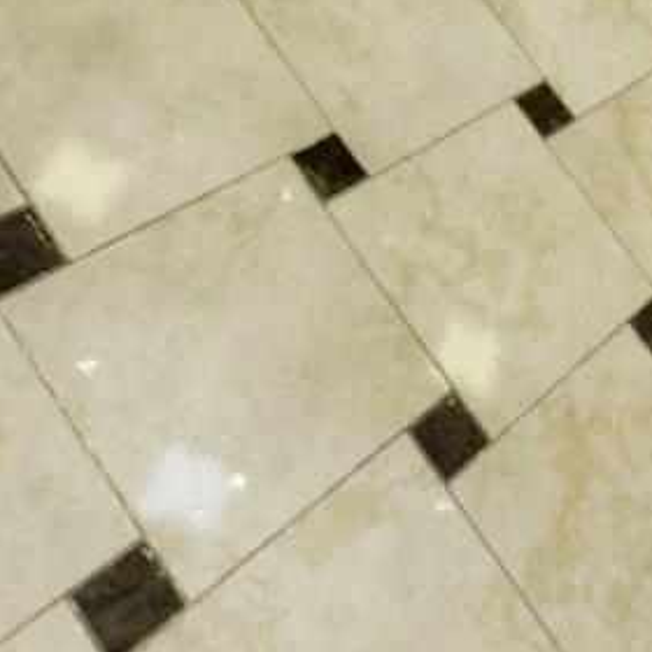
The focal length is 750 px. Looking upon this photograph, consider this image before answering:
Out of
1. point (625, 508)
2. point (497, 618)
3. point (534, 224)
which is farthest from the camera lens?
point (534, 224)

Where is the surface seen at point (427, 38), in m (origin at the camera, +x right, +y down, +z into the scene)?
(0.18, -0.52, 1.26)

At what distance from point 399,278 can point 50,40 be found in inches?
23.9

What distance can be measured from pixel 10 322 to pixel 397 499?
0.54m

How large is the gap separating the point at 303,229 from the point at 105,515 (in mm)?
444

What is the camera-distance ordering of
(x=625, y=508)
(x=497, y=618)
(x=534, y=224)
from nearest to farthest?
(x=497, y=618), (x=625, y=508), (x=534, y=224)

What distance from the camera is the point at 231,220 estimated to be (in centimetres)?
109

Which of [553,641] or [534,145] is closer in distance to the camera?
[553,641]

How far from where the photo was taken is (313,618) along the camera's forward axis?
0.99 m

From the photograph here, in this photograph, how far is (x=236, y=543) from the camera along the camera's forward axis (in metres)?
0.99

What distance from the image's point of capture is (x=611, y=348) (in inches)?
46.8

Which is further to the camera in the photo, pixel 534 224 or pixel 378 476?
pixel 534 224

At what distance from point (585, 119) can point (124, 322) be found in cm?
87

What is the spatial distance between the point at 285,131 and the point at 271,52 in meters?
0.14

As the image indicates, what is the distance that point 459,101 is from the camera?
1.24 metres

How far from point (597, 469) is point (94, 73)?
3.10ft

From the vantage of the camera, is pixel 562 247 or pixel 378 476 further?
pixel 562 247

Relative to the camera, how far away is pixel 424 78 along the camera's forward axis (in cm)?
124

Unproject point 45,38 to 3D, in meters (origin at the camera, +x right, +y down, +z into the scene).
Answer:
(-0.39, -0.42, 1.09)

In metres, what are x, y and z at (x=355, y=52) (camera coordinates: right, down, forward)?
(0.05, -0.47, 1.21)

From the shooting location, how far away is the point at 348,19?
48.3 inches

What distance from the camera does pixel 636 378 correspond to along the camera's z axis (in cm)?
119

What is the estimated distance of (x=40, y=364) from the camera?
0.99 metres
